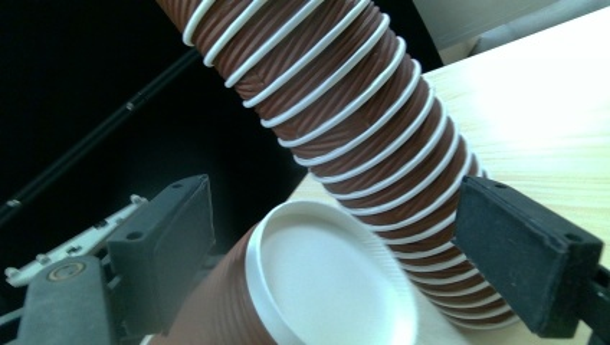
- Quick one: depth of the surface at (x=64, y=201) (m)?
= 1.076
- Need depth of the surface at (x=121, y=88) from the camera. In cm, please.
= 114.5
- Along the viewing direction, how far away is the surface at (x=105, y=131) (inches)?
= 44.4
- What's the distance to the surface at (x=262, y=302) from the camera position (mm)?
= 158
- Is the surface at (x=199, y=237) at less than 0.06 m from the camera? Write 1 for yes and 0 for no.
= 0
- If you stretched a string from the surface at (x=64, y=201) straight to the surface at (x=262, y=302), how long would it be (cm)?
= 122.7
